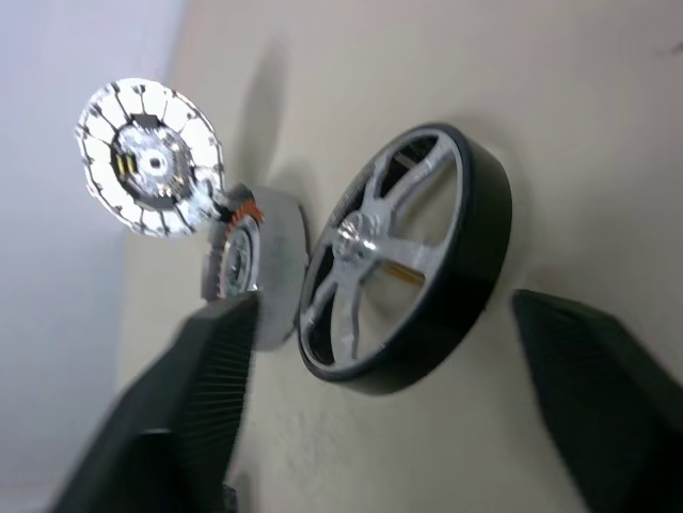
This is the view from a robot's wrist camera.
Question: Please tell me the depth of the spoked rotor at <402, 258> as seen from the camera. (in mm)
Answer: Approximately 110 millimetres.

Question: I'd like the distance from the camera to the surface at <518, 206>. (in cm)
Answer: Depth: 11.2 centimetres.

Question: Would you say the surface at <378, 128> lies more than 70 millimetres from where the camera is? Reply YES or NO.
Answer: YES

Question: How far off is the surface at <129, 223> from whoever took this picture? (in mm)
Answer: Around 240 millimetres.

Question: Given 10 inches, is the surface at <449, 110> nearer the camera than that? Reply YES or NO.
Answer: YES

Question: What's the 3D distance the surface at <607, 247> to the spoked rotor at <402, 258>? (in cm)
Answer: Best guess: 4.7 centimetres.

